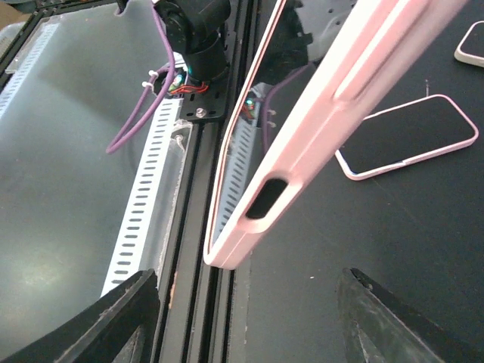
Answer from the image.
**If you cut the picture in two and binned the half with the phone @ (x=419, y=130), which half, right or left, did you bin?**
right

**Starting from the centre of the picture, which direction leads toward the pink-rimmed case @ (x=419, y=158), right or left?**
right

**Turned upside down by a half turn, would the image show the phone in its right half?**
no

